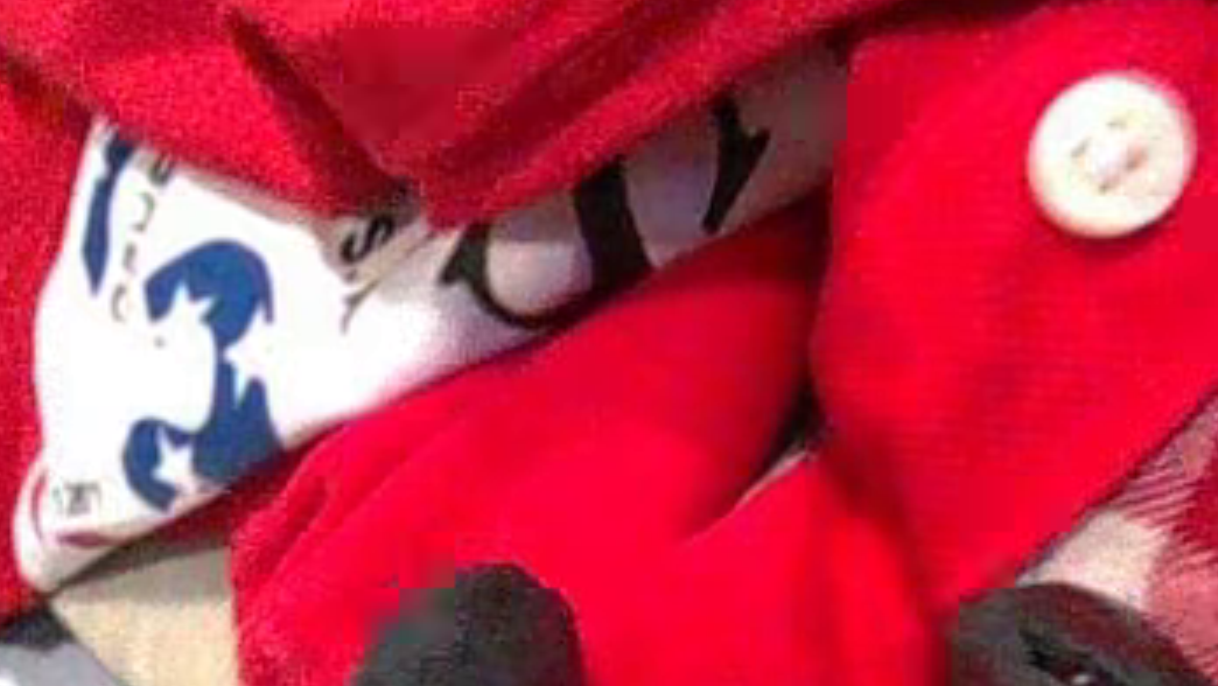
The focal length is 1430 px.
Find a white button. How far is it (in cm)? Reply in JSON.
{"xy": [1111, 155], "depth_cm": 9.7}
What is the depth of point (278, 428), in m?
0.173
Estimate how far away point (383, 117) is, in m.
0.124
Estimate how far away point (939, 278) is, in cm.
10.5
